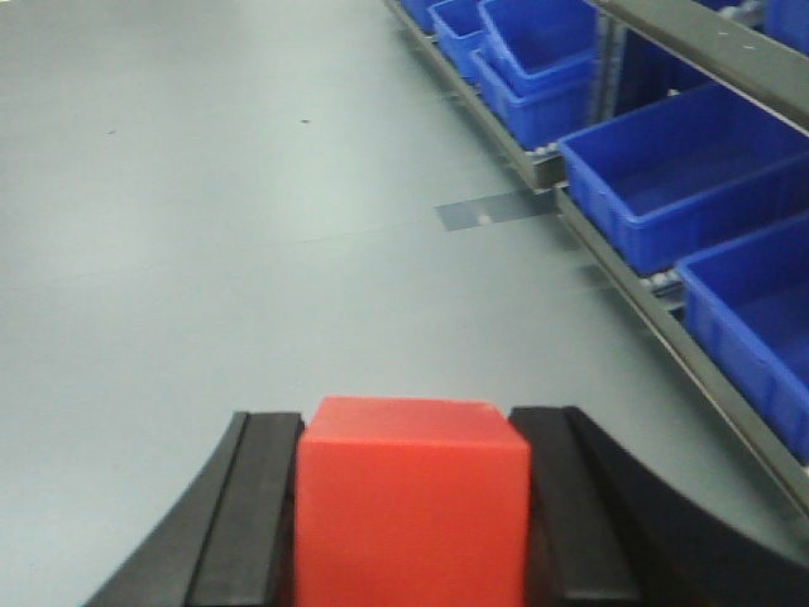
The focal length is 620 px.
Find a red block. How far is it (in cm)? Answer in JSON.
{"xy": [411, 498], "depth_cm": 9.6}
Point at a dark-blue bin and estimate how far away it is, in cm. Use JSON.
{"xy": [746, 283], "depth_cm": 118.4}
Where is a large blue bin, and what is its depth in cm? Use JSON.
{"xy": [537, 38], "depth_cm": 191.8}
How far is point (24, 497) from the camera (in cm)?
133.9
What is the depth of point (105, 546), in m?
1.242
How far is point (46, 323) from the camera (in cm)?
167.4
